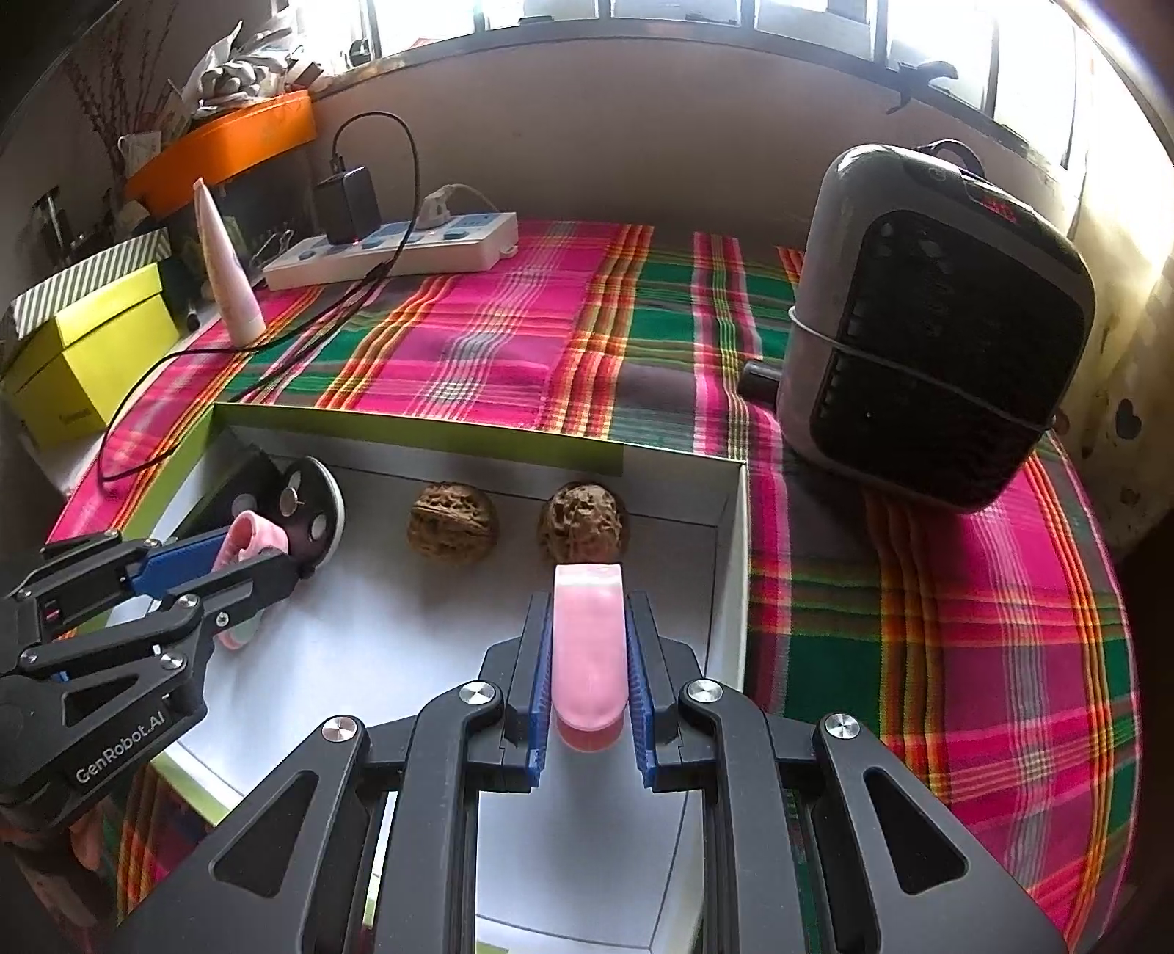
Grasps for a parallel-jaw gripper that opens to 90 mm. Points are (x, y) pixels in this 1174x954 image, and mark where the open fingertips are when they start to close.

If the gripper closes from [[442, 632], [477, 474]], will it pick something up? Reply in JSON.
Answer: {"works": false, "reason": "blocked"}

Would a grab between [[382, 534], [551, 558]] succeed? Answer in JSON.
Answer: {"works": true}

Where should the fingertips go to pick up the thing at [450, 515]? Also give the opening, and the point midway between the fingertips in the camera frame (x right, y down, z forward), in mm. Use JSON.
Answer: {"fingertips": [[386, 529], [549, 557]], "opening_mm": 61, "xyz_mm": [-41, 17, 149]}

